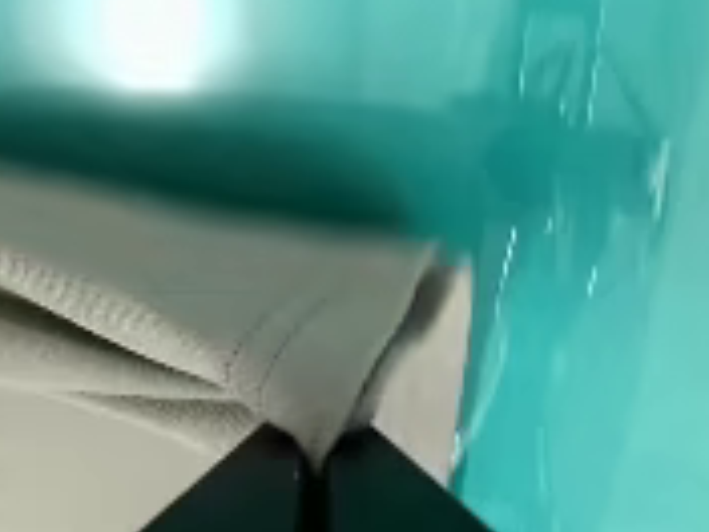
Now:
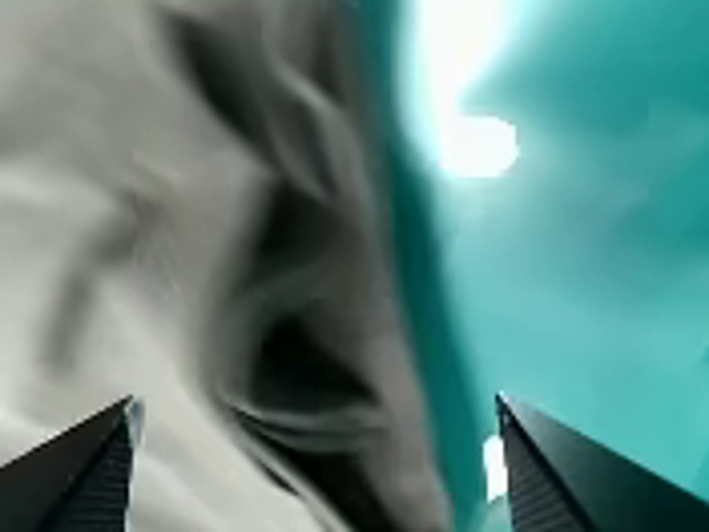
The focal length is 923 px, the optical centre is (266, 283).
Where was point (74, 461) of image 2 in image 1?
on the gripper
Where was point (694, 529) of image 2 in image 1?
on the gripper
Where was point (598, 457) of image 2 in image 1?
on the gripper
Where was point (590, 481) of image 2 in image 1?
on the gripper
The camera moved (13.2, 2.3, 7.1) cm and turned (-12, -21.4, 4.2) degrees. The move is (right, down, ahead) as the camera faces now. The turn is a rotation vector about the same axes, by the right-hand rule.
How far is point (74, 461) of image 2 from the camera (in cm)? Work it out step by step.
Same point in image 1: it moves with the camera, so can't triangulate
Depth by eye ≈ 13.5 cm
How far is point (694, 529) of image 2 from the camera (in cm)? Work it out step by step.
Same point in image 1: it moves with the camera, so can't triangulate
Depth by eye ≈ 11.7 cm
